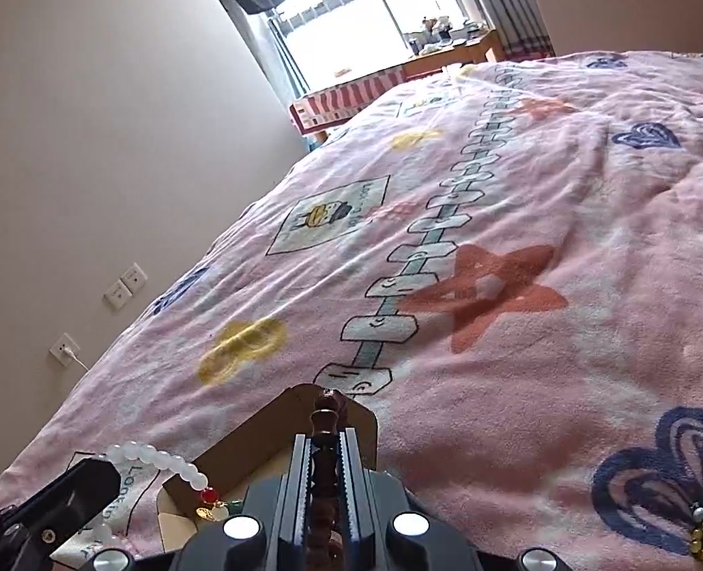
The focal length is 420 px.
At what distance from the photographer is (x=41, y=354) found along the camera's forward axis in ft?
3.813

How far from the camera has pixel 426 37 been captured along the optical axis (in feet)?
6.304

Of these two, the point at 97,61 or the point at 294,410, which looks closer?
the point at 294,410

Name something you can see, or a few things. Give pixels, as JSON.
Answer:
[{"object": "dark red bead bracelet", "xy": [322, 489]}]

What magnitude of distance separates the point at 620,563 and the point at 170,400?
48.5cm

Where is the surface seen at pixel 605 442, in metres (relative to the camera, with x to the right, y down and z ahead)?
(0.178, 0.101, 0.237)

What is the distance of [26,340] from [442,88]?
5.177ft

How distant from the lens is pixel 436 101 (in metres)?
1.018

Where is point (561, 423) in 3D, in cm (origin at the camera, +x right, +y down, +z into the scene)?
(15.2, 9.4, 26.1)

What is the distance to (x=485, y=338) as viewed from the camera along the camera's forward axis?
35.5cm

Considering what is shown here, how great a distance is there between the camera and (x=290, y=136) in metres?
2.106

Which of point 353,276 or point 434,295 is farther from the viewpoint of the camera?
point 353,276

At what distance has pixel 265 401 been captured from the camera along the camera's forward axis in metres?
0.404

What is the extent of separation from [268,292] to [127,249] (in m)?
1.146

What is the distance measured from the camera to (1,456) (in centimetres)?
99.8

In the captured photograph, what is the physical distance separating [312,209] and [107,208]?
106.4 cm

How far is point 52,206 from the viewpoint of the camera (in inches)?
47.15

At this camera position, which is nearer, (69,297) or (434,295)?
(434,295)
